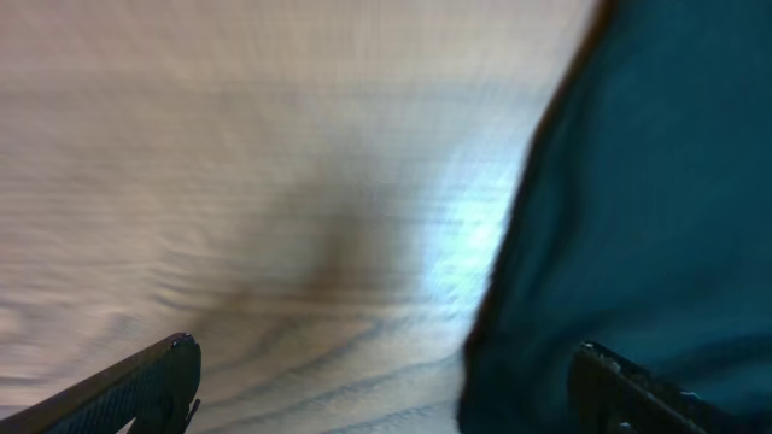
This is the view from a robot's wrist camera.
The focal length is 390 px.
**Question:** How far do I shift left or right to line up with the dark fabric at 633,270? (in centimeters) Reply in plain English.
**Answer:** Taken left-right from the claw, the dark fabric at 633,270 is located 9.2 cm to the right.

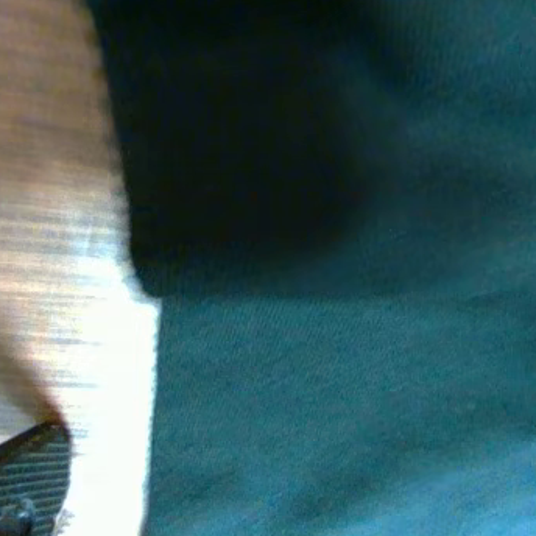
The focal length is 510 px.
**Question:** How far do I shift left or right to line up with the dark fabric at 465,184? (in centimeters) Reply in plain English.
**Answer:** Taken left-right from the claw, the dark fabric at 465,184 is located 2.5 cm to the right.

